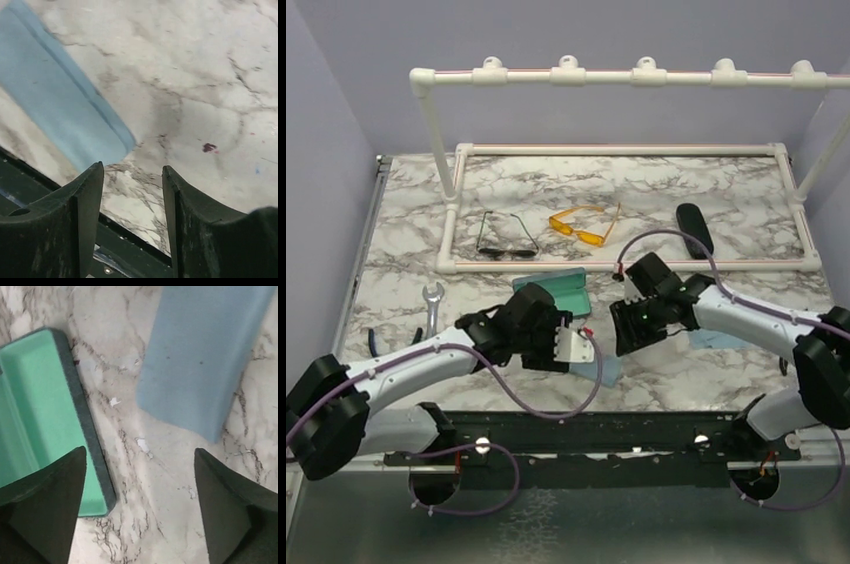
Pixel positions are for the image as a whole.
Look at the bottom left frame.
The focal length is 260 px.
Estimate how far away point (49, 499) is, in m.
0.095
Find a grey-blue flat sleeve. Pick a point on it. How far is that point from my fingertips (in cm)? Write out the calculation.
Where the fingertips would meet: at (140, 454), depth ≈ 14.9 cm
Grey-blue flat sleeve: at (209, 345), depth ≈ 17.1 cm
Ahead = object depth - fingertip depth = 17.1 - 14.9 = 2.2 cm
Right of the fingertips ≈ 4.5 cm
Down from the fingertips ≈ -6.9 cm
Straight-line distance = sqrt(ahead^2 + right^2 + down^2) = sqrt(2.2^2 + 4.5^2 + (-6.9)^2) = 8.5 cm
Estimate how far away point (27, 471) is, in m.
0.232
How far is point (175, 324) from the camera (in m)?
0.175
